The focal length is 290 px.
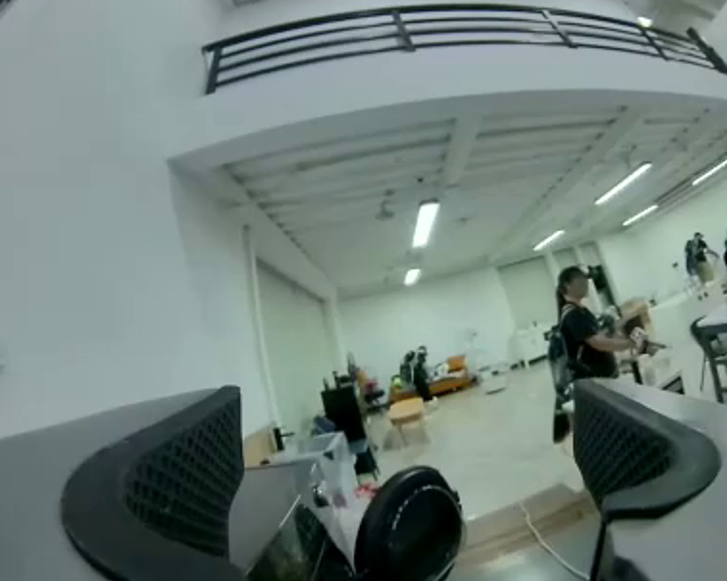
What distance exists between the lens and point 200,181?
189.5 centimetres

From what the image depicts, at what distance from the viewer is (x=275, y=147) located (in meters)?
1.649

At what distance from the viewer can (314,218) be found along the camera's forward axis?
319.3cm

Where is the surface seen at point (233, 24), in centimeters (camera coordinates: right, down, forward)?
(-146.9, -267.5, 219.4)

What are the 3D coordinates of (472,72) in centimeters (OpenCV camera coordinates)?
(65.7, -136.9, 142.8)

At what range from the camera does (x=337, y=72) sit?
151.2 cm

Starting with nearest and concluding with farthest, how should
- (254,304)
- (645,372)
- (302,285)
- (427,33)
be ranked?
1. (645,372)
2. (427,33)
3. (254,304)
4. (302,285)

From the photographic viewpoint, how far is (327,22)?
1808mm

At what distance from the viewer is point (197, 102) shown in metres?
1.579

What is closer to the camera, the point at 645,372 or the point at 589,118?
the point at 645,372

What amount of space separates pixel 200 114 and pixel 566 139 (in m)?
3.267

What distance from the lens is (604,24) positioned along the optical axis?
5.368ft

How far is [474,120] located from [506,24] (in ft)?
3.780

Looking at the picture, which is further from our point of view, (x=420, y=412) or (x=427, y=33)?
(x=420, y=412)

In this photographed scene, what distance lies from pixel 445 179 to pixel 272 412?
8.567ft

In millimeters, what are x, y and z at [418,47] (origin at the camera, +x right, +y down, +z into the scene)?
(365, -1820, 1698)

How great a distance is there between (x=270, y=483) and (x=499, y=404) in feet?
14.780

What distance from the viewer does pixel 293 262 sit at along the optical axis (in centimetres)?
392.9

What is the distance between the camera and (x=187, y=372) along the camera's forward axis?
1.474m

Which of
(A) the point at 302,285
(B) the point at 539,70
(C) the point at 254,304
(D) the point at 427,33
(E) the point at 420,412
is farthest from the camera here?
(A) the point at 302,285

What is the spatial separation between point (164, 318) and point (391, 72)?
1.893m

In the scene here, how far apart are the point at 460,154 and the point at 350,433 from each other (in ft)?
10.277

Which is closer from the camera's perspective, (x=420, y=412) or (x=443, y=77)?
(x=443, y=77)
